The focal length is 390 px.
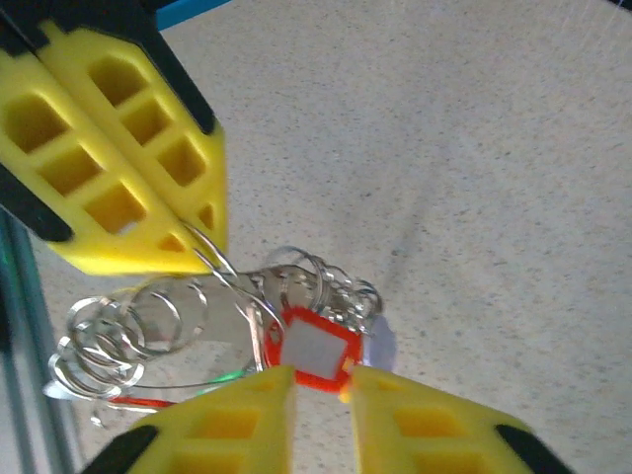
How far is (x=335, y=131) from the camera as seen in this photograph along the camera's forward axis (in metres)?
0.405

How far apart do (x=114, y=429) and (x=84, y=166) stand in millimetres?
266

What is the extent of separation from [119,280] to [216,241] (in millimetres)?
283

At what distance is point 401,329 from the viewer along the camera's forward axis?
298mm

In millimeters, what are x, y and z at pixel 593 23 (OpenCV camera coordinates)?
(326, -257, 452)

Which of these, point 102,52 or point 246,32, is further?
point 246,32

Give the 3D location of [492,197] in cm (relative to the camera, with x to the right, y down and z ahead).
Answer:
(15.8, -3.9, 34.7)

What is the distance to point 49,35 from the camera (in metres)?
0.079

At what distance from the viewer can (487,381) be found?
27.3 centimetres

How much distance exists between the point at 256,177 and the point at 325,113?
10.8 cm

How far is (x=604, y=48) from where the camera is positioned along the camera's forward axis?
0.428m

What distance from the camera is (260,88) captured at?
17.74 inches

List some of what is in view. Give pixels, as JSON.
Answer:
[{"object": "red-tagged key", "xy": [313, 350]}]

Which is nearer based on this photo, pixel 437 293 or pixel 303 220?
pixel 437 293

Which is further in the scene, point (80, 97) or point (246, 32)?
point (246, 32)

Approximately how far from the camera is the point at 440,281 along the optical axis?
0.314 metres

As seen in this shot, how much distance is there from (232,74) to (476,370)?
16.34 inches

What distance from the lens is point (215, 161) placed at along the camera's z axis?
101mm
